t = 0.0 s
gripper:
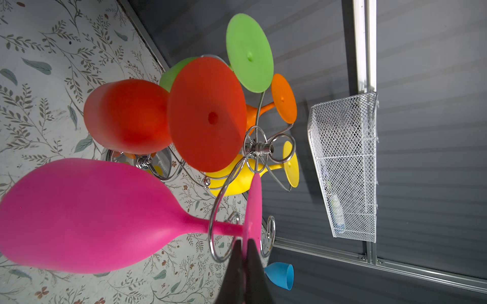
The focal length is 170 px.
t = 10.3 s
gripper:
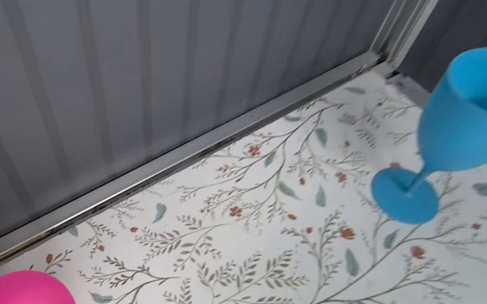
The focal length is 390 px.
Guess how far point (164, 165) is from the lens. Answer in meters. about 0.512 m
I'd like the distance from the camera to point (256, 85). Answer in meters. about 0.580 m
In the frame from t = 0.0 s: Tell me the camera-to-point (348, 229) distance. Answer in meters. about 0.498 m
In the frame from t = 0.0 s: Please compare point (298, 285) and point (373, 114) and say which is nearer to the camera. point (373, 114)
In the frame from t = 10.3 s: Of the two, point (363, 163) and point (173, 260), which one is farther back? point (363, 163)
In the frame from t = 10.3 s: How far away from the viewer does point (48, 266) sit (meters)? about 0.393 m
